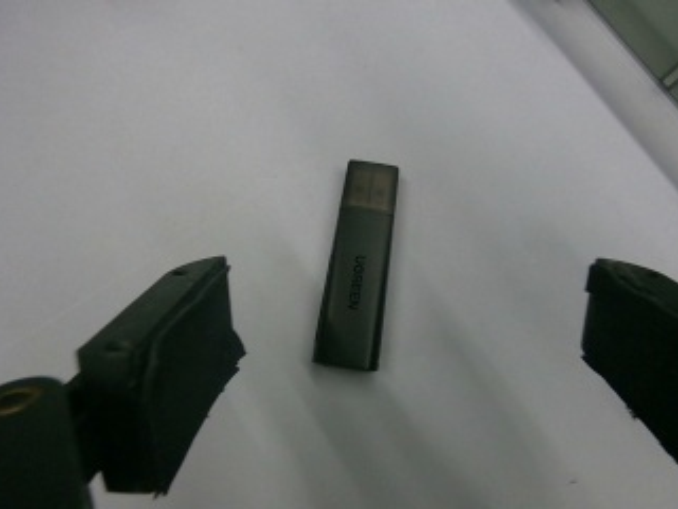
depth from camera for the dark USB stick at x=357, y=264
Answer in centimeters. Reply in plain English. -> Estimated at 13.1 cm.
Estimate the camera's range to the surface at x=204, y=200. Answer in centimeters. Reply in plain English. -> About 14.5 cm from the camera.
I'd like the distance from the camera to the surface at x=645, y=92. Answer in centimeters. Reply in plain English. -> Depth: 15.0 cm.
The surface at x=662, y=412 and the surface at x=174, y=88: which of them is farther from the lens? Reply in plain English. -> The surface at x=174, y=88 sits farther back.
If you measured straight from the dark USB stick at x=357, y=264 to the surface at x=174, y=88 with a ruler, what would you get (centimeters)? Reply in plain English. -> I'd say 8.5 cm.
